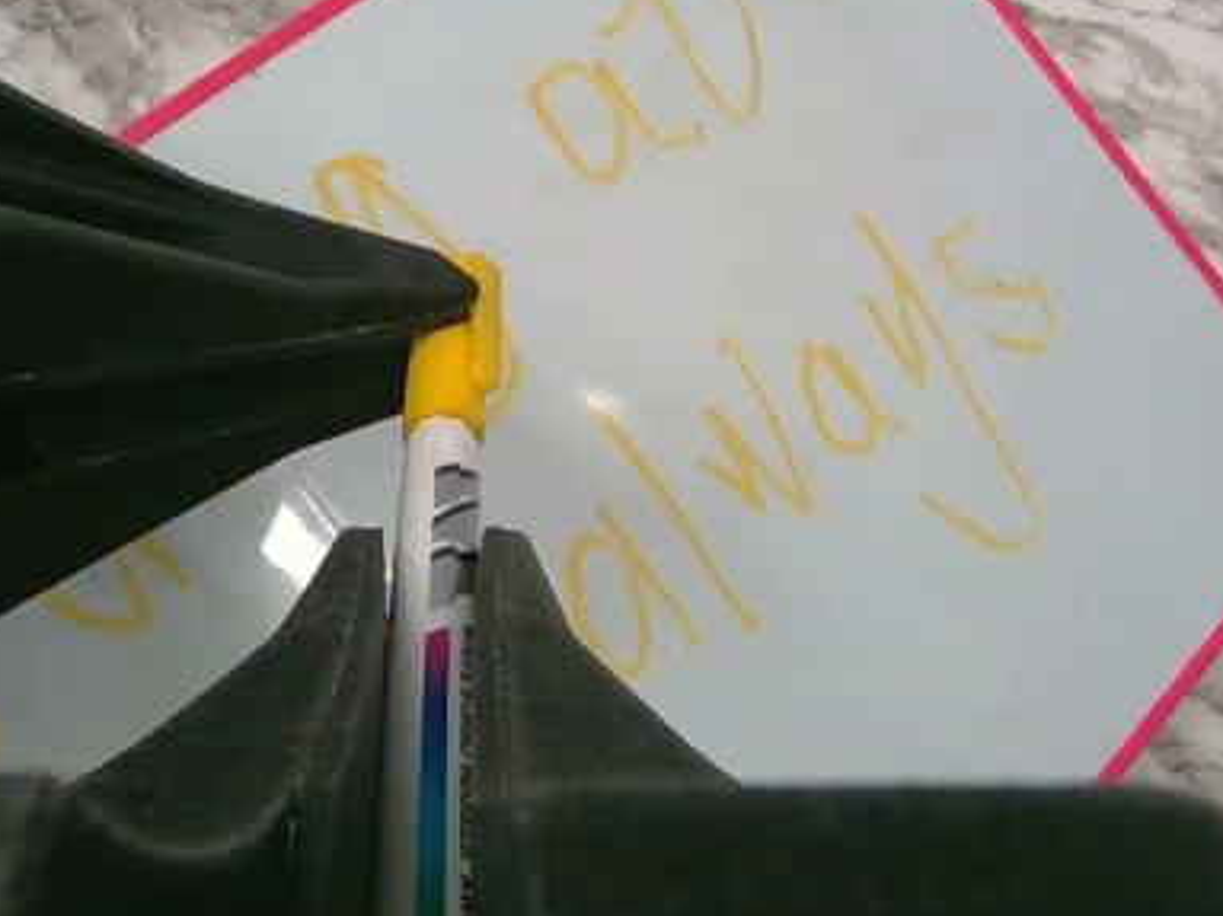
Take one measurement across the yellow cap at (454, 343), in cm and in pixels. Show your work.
True size ≈ 1.1 cm
Edge pixels: (421, 341), (500, 347)
Size in the image = √((500 - 421)² + (347 - 341)²) = 79 px
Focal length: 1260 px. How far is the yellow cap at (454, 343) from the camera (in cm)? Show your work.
Depth = focal length × true size / size in the image = 1260 × 1.1 / 79 = 17.5 cm
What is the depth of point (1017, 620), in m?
0.34
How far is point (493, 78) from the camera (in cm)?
33.0
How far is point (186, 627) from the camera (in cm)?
28.5
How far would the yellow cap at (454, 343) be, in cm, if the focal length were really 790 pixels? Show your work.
Depth = focal length × true size / size in the image = 790 × 1.1 / 79 = 11.0 cm
